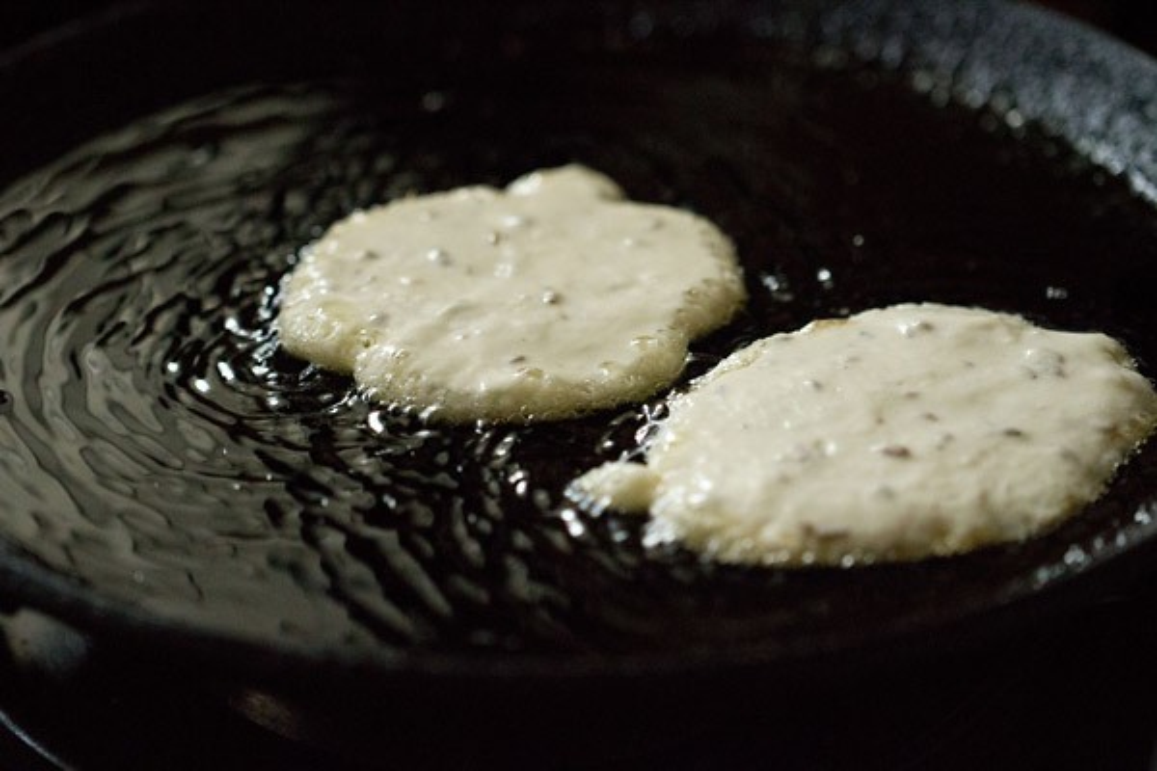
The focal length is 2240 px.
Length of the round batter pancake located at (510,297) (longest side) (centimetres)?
9.0 centimetres
